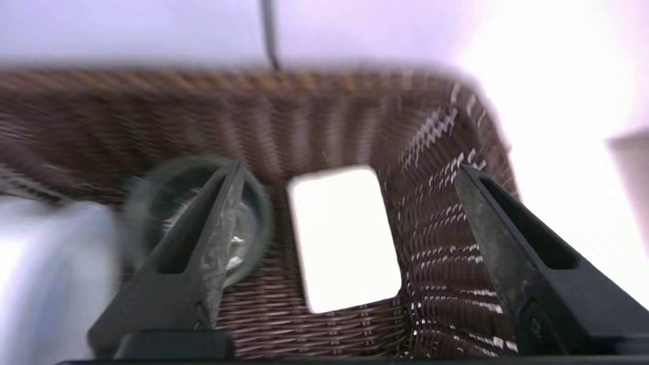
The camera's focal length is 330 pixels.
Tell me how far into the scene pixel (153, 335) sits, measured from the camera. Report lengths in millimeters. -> 62 millimeters
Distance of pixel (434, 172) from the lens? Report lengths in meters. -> 0.211 meters
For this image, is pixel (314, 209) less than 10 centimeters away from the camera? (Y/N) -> N
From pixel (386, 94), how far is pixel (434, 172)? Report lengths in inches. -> 2.5 inches
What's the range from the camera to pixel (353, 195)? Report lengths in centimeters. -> 25.4 centimeters
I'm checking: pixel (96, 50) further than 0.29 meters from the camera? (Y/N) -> N
